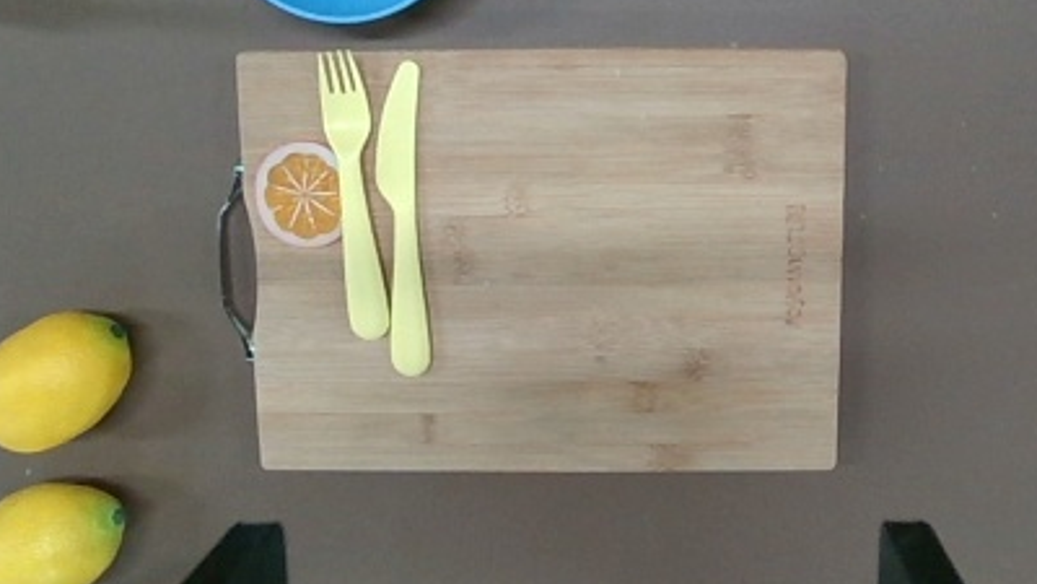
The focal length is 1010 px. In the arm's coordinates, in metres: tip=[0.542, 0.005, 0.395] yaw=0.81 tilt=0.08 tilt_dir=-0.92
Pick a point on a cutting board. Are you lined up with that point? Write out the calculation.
Cutting board: at (631, 206)
Spot straight below the gripper: (638, 161)
Offset right in the image ~ -0.005 m
Offset up in the image ~ -0.025 m
Image right, in the arm's axes = (cos(yaw), sin(yaw)) = (cos(0.81), sin(0.81)) = (0.689, 0.724)
Image up, in the arm's axes = (-sin(yaw), cos(yaw)) = (-0.724, 0.689)
Move = offset right * image right + offset up * image up = -0.005 * (0.689, 0.724) + (-0.025) * (-0.724, 0.689) = (0.015, -0.021) m
Goal = tip + move = (0.542, 0.005) + (0.015, -0.021) = (0.557, -0.016) m
Length of the move = sqrt(0.015**2 + (-0.021)**2) = 0.026 m
Lined up (within 0.02 m)? 0.026 >= 0.02, so no
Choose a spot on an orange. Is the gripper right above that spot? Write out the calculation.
Orange: at (296, 180)
Spot straight below the gripper: (638, 161)
Offset right in the image ~ -0.187 m
Offset up in the image ~ -0.007 m
Image right, in the arm's axes = (cos(yaw), sin(yaw)) = (cos(0.81), sin(0.81)) = (0.689, 0.724)
Image up, in the arm's axes = (-sin(yaw), cos(yaw)) = (-0.724, 0.689)
Move = offset right * image right + offset up * image up = -0.187 * (0.689, 0.724) + (-0.007) * (-0.724, 0.689) = (-0.124, -0.140) m
Goal = tip + move = (0.542, 0.005) + (-0.124, -0.140) = (0.418, -0.135) m
Length of the move = sqrt((-0.124)**2 + (-0.140)**2) = 0.187 m
Lined up (within 0.02 m)? 0.187 >= 0.02, so no
